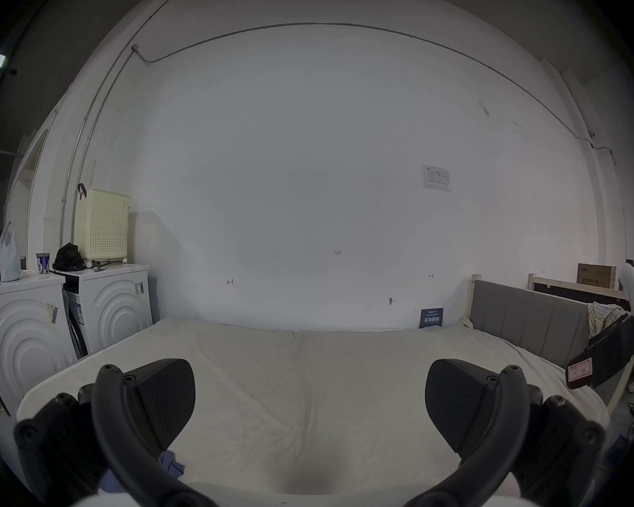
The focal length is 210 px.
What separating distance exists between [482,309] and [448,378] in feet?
4.406

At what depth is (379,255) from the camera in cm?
118.2

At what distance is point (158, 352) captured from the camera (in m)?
0.644

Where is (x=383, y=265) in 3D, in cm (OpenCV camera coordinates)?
(39.3, 7.0, 118.3)

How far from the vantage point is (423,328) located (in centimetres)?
113.4

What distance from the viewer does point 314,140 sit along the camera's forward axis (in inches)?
46.14

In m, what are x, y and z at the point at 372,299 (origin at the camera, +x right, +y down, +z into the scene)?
(0.334, 0.275, 1.182)

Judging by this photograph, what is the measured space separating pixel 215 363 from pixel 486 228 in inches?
72.13

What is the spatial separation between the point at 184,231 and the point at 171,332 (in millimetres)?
663

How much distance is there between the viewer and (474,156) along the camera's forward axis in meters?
1.176

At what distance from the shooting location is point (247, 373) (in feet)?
2.091

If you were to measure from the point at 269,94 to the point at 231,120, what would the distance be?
1.073ft

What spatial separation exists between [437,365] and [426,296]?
130.0 cm

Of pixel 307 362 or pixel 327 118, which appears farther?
pixel 327 118

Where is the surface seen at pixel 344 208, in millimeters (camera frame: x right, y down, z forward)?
(161, -265, 1180)

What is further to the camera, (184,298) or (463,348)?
(184,298)

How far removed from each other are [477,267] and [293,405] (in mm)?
1443

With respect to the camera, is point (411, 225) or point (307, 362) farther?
point (411, 225)

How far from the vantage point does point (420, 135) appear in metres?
1.173

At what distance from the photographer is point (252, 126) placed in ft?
3.828

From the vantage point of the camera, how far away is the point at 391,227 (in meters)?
1.181
